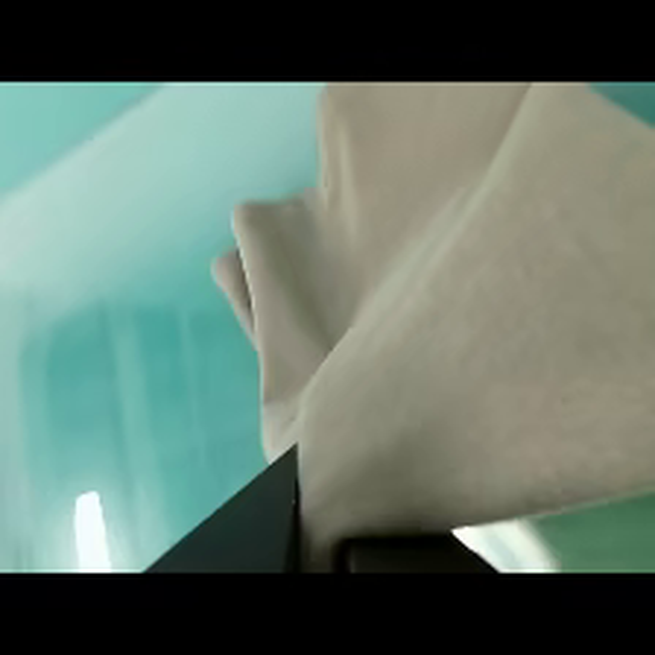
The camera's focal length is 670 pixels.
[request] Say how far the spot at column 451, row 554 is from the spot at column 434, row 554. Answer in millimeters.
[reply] 3 mm.
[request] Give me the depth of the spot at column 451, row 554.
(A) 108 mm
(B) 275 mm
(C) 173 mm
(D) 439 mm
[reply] A
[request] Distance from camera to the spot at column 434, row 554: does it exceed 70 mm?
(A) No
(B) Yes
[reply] B
